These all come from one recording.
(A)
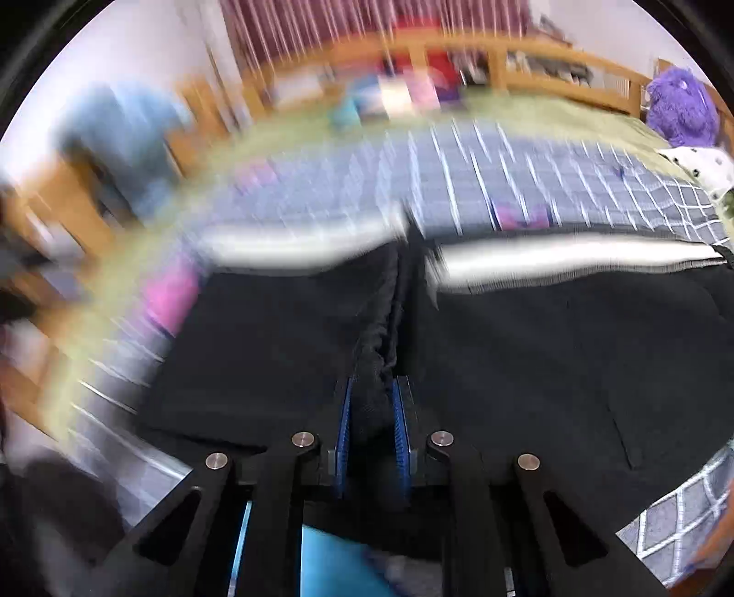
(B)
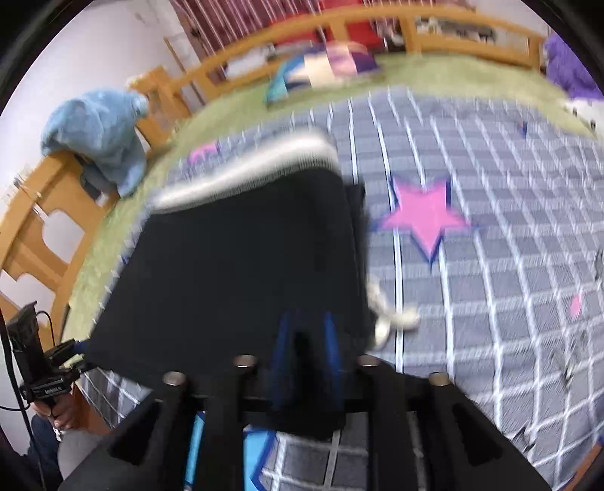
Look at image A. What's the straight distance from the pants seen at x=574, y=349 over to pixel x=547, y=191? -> ~24.3 centimeters
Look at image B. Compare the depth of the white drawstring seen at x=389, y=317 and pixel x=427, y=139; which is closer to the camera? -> the white drawstring seen at x=389, y=317
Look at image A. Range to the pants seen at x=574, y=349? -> It's 15.9 centimeters away.
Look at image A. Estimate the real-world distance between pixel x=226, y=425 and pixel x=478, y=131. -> They're about 58.1 centimeters apart.
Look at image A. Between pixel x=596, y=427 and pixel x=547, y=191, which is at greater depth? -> Pixel x=547, y=191, by depth.
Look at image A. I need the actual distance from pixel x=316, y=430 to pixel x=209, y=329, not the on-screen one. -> Estimated: 22.6 centimeters.
